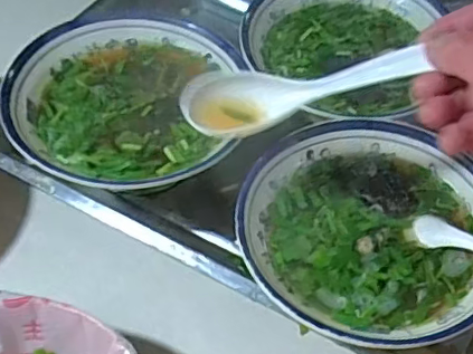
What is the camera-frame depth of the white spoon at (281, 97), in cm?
40.0
